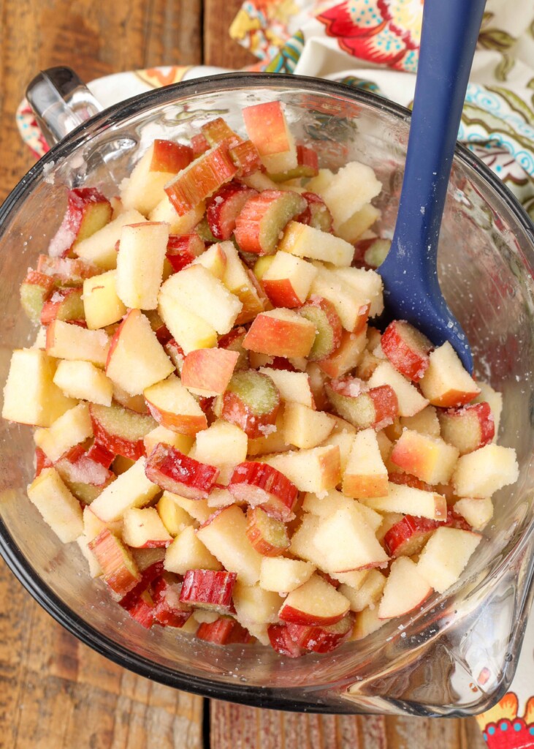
Find the depth of the diced apple near 136,355. Report lengths in m. Reply in plain English. Answer: Maybe 0.406 m.
distance from the apple chunk with red skin near 314,603 to the chopped rhubarb near 363,403, in m? Reply in plain English. Answer: I'd say 0.076 m.
What's the depth of the apple chunk with red skin near 314,603 in this frame, in m? Reply in plain English. Answer: Close to 0.406 m.
Does the red rhubarb stalk piece near 180,472 fall at a range of less than 0.2 m from the camera? (yes/no) Answer: No.
Tell me the distance from the viewpoint to the bowl handle. Report lengths in m. Reply in plain English. Answer: About 0.450 m.
